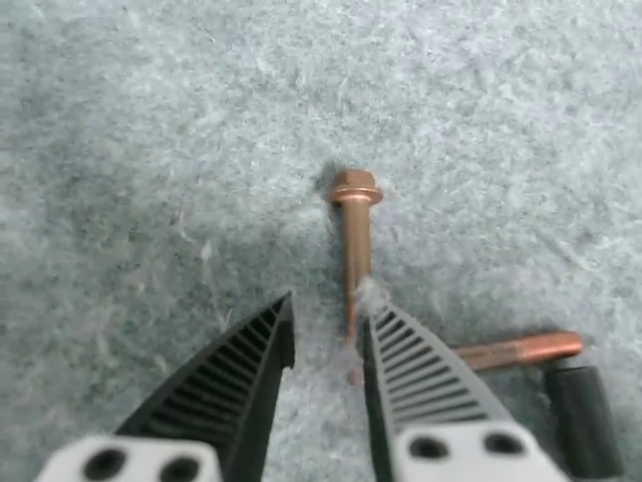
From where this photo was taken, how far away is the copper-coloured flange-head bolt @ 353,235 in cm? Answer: From the viewpoint of this photo, the copper-coloured flange-head bolt @ 353,235 is 16.4 centimetres away.
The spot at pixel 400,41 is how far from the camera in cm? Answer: The camera's distance to the spot at pixel 400,41 comes out to 20.6 centimetres.
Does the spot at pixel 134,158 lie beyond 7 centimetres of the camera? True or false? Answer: true
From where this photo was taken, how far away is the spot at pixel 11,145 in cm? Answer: Measured from the camera, the spot at pixel 11,145 is 15.6 centimetres away.
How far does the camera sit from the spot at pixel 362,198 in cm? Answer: The spot at pixel 362,198 has a depth from the camera of 16.9 centimetres.
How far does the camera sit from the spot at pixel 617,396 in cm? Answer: The spot at pixel 617,396 is at a depth of 16.6 centimetres.
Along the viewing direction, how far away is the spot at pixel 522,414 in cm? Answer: The spot at pixel 522,414 lies at roughly 15.9 centimetres from the camera.
